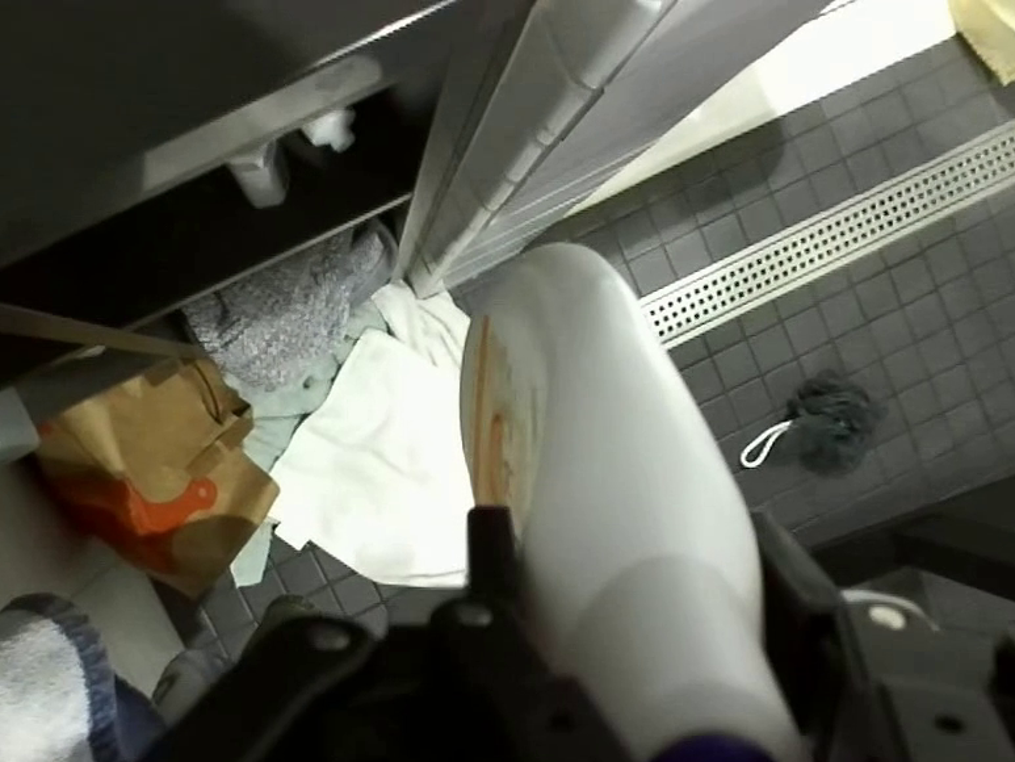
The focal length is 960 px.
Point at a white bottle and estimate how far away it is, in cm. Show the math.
Pixel: (617, 446)
Opposite edges: (528, 570), (733, 479)
Size in the image = √((733 - 528)² + (570 - 479)²) = 224 px
True size ≈ 3.6 cm
Depth = focal length · true size / size in the image = 960 · 3.6 / 224 = 15.4 cm
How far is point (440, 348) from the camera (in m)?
1.189
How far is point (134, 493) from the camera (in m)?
0.914
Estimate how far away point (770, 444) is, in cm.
127.6
